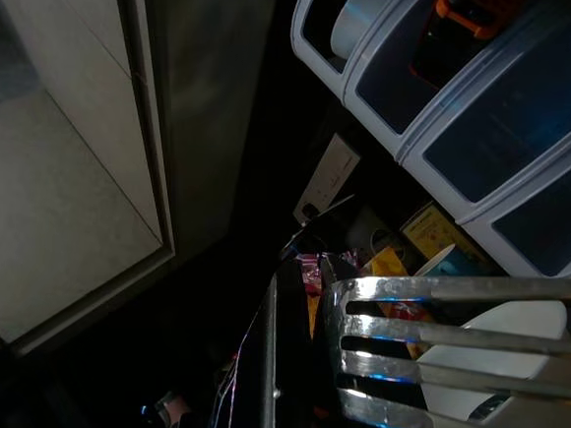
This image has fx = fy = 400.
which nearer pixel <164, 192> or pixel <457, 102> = pixel <457, 102>
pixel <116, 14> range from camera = 62.1 cm
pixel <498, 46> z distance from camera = 37.6 cm
